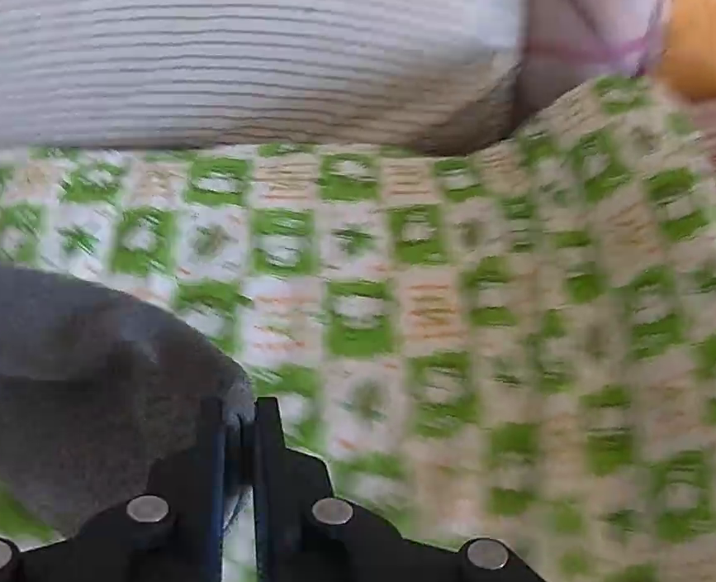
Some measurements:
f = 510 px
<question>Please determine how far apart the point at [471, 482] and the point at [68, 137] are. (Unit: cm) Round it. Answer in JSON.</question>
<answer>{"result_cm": 35}</answer>
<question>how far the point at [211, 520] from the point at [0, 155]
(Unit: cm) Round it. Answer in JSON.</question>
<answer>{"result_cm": 31}</answer>
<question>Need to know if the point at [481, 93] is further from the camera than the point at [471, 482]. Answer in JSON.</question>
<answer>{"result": true}</answer>
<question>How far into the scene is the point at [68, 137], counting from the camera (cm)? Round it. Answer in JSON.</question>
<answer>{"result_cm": 32}</answer>
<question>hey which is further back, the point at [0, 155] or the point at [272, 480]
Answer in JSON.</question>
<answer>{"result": "point at [0, 155]"}</answer>
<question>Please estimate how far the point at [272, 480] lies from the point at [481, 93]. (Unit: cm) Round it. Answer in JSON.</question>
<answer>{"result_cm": 35}</answer>
